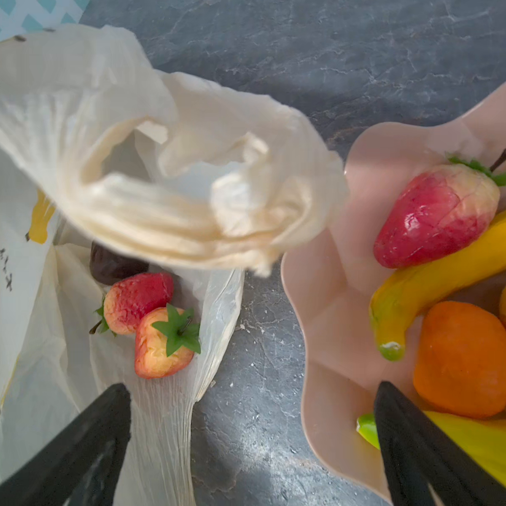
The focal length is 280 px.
(1) Hey, quick one: is the strawberry at pixel x=431, y=218 or the dark brown fruit at pixel x=112, y=267 farther from the gripper's fingertips?
Solution: dark brown fruit
(2) Going sideways, which direction moves the gripper toward the pink plate at pixel x=326, y=307: right or left?
Solution: right
(3) Consider the tangerine. Is the dark brown fruit at pixel x=112, y=267 to its right or its left in the image?
Solution: left
(4) In image coordinates, must the dark brown fruit at pixel x=112, y=267 move up or down to reach the tangerine?
Solution: down
(5) Image question: is the strawberry at pixel x=431, y=218 up or down from the pink plate at pixel x=326, y=307?
Solution: up
